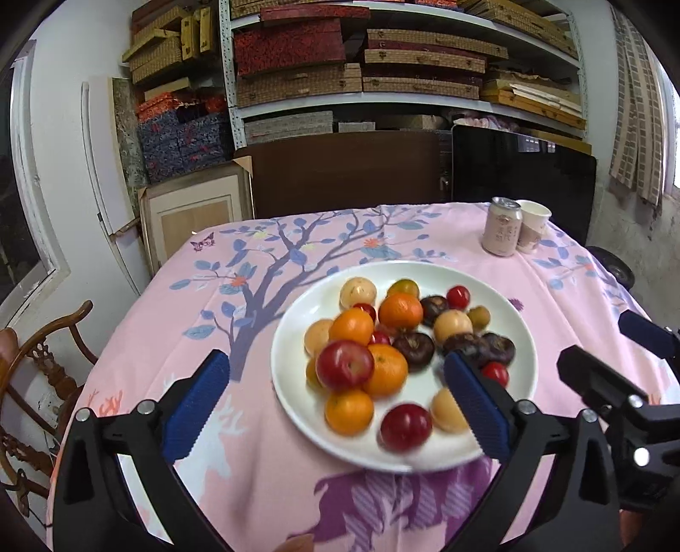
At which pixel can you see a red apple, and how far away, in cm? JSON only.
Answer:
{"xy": [344, 364], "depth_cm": 16.8}

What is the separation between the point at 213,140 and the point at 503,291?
1291 millimetres

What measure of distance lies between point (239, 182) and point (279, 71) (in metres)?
0.51

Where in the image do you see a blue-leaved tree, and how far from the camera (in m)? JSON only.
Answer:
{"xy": [272, 272], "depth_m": 0.391}

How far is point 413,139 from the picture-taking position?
3.146ft

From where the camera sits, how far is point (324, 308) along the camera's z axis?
0.972ft

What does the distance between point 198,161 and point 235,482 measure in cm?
133.8

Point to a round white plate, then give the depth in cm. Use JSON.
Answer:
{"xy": [521, 336], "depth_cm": 21.2}

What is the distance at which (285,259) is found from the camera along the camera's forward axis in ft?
1.38

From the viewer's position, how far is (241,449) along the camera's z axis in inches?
7.02

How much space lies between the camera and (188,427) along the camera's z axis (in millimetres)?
67

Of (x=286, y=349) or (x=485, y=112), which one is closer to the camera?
(x=286, y=349)

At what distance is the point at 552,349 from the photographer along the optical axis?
22.0 cm

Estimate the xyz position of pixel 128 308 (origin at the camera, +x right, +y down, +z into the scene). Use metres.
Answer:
(-1.078, 0.149, 1.036)

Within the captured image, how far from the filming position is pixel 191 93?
3.436 ft

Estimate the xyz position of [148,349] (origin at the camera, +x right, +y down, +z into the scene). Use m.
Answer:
(-0.241, 0.089, 0.264)

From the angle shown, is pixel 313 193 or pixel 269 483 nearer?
pixel 269 483

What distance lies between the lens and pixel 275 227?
20.64 inches

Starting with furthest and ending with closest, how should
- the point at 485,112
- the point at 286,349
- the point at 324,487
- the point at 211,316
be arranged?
the point at 485,112 > the point at 211,316 > the point at 286,349 > the point at 324,487

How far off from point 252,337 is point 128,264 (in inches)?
49.00
